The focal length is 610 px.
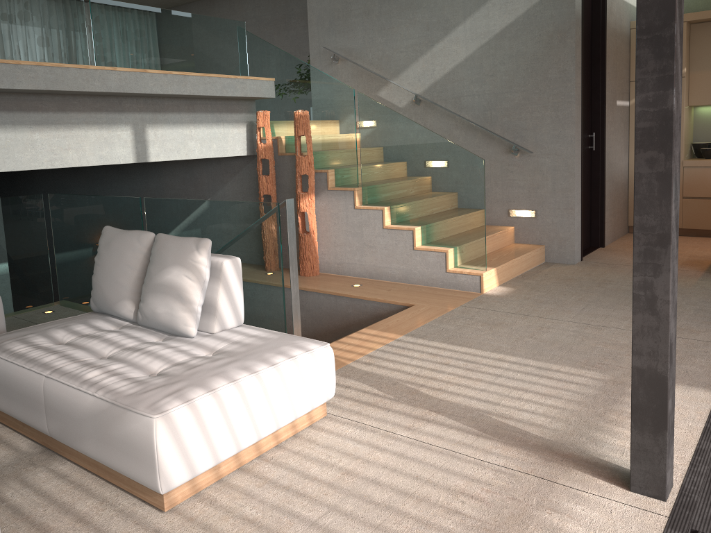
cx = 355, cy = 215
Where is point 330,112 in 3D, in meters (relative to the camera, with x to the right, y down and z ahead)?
(-0.24, -0.99, 5.96)

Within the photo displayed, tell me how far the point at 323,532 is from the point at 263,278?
183 cm

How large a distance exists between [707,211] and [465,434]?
5725 millimetres

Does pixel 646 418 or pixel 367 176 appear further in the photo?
pixel 367 176

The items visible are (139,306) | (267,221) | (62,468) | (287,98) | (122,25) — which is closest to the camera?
(62,468)

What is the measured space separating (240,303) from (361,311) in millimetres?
2125

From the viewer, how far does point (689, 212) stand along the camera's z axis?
284 inches

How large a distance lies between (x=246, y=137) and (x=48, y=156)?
6.77 feet

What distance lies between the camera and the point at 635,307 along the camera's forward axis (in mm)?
2165

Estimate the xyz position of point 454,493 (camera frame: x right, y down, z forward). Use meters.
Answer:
(0.37, 1.04, 2.29)

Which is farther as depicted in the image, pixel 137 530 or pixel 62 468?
pixel 62 468

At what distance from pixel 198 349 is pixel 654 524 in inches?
77.5

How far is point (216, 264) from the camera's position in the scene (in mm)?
3156

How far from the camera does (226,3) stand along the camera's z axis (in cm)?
1231

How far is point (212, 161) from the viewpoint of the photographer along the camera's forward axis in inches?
274

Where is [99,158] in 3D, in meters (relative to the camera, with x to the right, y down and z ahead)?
(-2.12, -0.47, 5.08)

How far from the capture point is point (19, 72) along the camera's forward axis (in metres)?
4.27

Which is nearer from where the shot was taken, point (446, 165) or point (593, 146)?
point (446, 165)

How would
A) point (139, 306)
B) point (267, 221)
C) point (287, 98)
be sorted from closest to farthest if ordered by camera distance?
point (139, 306) < point (267, 221) < point (287, 98)

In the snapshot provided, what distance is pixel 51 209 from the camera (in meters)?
5.21

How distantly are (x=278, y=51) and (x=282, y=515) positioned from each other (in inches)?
195

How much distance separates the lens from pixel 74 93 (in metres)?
4.77

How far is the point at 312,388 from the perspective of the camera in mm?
2794
